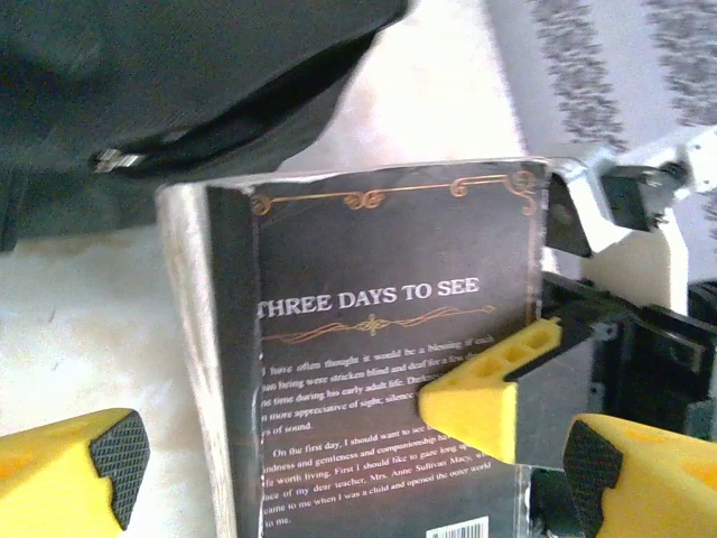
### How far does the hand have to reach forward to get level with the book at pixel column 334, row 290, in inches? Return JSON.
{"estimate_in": 2.9}

